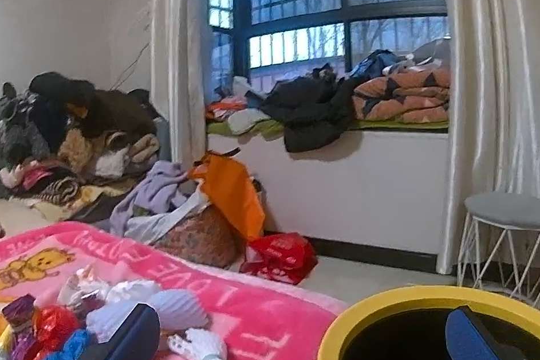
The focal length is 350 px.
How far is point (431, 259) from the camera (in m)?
1.561
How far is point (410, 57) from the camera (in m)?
1.488
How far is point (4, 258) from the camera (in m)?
0.605
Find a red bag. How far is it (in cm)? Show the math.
Position in the image: (278, 254)
Edge pixels: (246, 247), (316, 264)
Size in pixels = sqrt((316 - 246)**2 + (264 - 247)**2) = 72 px
Physical size ~ 35.0 cm
Distance from the camera = focal length * physical size / size in pixels = 350 * 35.0 / 72 = 170.1 cm
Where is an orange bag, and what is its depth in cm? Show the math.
Position in the image: (232, 191)
Edge pixels: (217, 209), (253, 179)
Size in pixels = sqrt((253 - 217)**2 + (209 - 179)**2) = 47 px
Physical size ~ 23.7 cm
Distance from the camera = focal length * physical size / size in pixels = 350 * 23.7 / 47 = 176.5 cm
